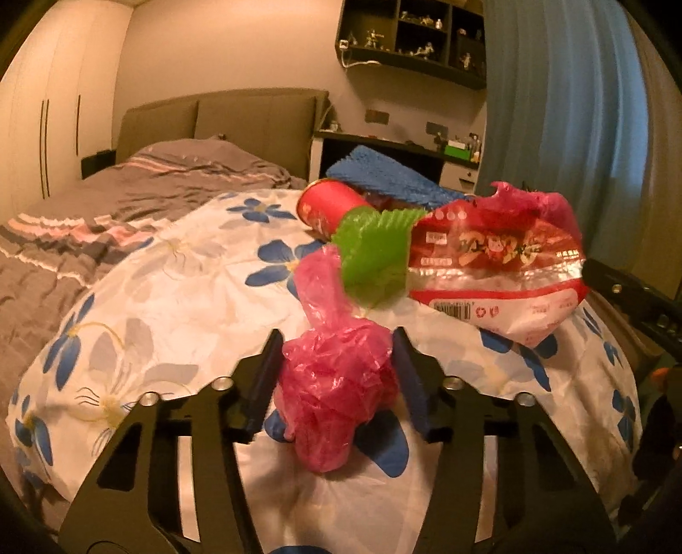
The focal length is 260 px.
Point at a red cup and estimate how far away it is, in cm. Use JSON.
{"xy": [328, 209], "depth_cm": 25.2}
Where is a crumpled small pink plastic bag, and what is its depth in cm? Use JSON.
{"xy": [337, 384], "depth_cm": 8.7}
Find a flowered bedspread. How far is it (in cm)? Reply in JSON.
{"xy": [171, 307], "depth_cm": 16.7}
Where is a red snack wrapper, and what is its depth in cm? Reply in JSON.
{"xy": [499, 264], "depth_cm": 17.1}
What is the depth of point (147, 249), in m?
0.237
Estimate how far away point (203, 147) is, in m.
1.298
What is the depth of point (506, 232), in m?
0.178
